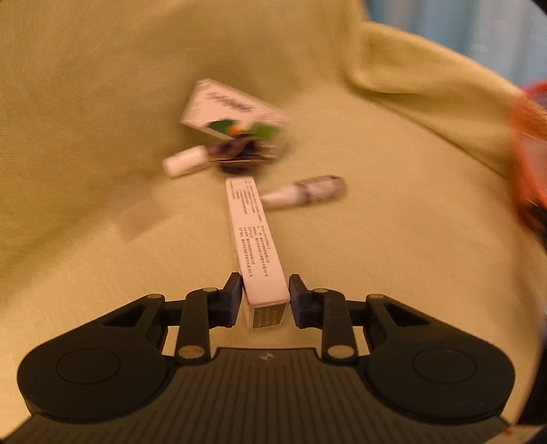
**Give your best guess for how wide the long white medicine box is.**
Around 2.6 centimetres across.

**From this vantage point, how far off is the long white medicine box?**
Close to 17.4 centimetres.

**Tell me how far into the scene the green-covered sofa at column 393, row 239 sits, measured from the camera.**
About 23.5 centimetres from the camera.

